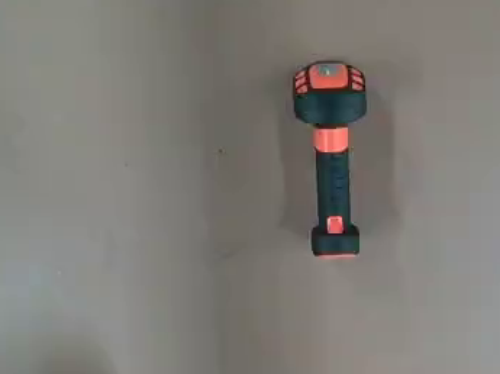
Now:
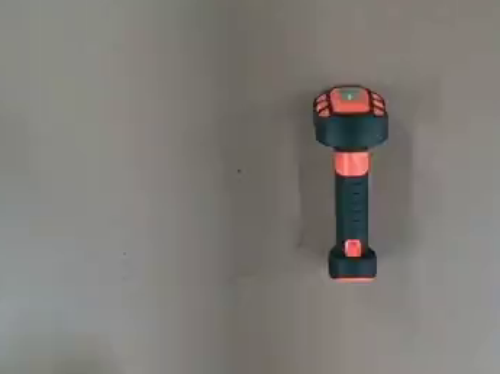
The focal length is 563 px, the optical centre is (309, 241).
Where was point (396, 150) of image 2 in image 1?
[377, 125]
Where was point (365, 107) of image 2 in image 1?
[343, 83]
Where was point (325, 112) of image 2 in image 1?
[303, 88]
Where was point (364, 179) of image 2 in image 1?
[345, 155]
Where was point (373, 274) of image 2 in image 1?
[356, 251]
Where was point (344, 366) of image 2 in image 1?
[331, 342]
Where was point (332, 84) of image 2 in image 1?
[312, 60]
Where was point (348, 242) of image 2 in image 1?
[330, 219]
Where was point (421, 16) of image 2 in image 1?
out of view
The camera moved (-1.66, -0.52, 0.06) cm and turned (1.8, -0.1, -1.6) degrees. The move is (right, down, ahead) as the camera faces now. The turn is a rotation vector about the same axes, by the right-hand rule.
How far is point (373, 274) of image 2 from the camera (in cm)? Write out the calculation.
Match in image 1: (356, 251)
Lens distortion: small
Without the rotation = (356, 251) rotated by (-1.8, 0.1, 1.6) degrees = (356, 270)
Shift in x = 356 - 373 = -17 px
Pixels from centre = 356 - 309 = 47 px
Depth = (focal length * move right - pixels from centre * move ahead) / shift = (563 * (-1.66) - 47 * 0.06) / (-17) = (-934.58 - 2.82) / (-17) = -937.4 / (-17) = 55.1 cm
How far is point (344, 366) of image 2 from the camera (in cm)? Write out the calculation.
Match in image 1: (331, 342)
Lens distortion: small
Without the rotation = (331, 342) rotated by (-1.8, 0.1, 1.6) degrees = (329, 361)
Shift in x = 329 - 344 = -15 px
Pixels from centre = 329 - 309 = 20 px
Depth = (focal length * move right - pixels from centre * move ahead) / shift = (563 * (-1.66) - 20 * 0.06) / (-15) = (-934.58 - 1.2) / (-15) = -935.78 / (-15) = 62.4 cm
